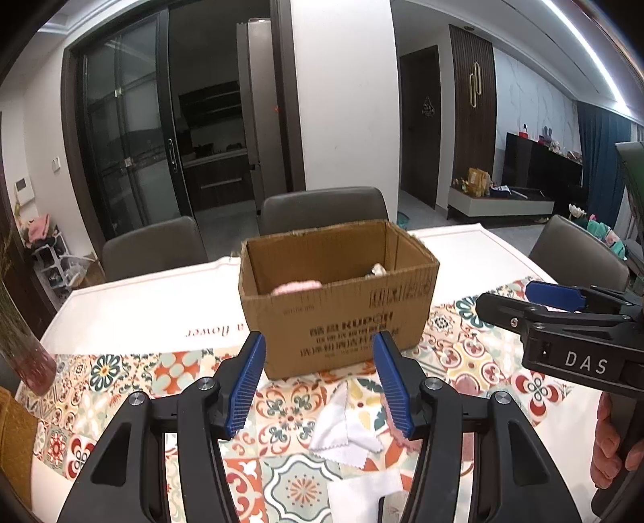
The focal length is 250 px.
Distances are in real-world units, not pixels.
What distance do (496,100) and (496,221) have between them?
4.793 feet

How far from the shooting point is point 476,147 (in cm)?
206.7

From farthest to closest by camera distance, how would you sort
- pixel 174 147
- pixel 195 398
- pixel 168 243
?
1. pixel 174 147
2. pixel 168 243
3. pixel 195 398

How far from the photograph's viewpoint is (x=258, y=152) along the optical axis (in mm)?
1414

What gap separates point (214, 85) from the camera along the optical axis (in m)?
2.34

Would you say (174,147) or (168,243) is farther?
(174,147)

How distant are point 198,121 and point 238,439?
12.065 ft

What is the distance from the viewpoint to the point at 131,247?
58.6 centimetres

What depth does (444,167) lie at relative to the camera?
7.824 ft

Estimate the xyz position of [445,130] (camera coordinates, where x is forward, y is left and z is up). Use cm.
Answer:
(214.6, -139.8, 159.0)

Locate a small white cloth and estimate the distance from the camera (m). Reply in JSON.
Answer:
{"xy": [346, 431], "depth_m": 0.254}

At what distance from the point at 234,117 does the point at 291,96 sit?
7.633 ft

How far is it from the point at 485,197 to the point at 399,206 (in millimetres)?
1101

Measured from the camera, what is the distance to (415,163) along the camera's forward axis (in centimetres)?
297.3

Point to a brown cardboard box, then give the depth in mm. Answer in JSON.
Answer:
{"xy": [342, 314], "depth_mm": 272}

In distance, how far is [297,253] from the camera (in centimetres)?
38.0

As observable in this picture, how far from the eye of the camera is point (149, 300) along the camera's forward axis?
0.49m

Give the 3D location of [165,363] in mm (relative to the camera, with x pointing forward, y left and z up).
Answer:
(345, 263, -155)

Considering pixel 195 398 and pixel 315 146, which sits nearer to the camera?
pixel 195 398
